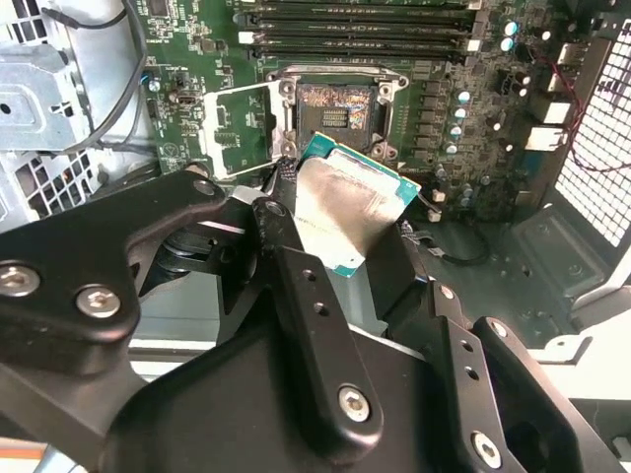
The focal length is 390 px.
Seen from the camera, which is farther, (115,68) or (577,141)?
(115,68)

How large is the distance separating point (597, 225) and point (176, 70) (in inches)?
11.86

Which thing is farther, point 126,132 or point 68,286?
point 126,132

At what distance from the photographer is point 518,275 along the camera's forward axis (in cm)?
28.2

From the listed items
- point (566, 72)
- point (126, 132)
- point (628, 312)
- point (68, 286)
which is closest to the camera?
point (68, 286)

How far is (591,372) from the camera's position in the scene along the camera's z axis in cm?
24.1

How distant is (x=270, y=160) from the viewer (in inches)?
12.56

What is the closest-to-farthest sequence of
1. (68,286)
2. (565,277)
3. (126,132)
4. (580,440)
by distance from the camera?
(68,286) → (580,440) → (565,277) → (126,132)

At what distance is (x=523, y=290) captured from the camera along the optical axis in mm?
272

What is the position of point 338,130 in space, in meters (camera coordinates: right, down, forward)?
(0.019, -0.080, 0.301)

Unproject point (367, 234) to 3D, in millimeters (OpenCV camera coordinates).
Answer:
(21, 0, 153)

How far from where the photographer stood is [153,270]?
9.8cm

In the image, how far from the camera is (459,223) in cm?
35.0

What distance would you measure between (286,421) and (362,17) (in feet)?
0.864

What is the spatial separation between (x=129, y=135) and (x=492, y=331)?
0.316m

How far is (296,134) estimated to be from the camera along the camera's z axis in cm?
30.2

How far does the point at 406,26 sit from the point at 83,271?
0.264m

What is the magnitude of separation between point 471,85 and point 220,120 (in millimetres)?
189

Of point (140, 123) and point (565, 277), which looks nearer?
point (565, 277)

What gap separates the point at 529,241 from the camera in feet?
0.912

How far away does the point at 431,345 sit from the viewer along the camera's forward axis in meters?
0.095

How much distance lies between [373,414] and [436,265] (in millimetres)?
263

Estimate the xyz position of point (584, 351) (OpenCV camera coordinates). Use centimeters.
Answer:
(15.8, 6.8, 22.6)
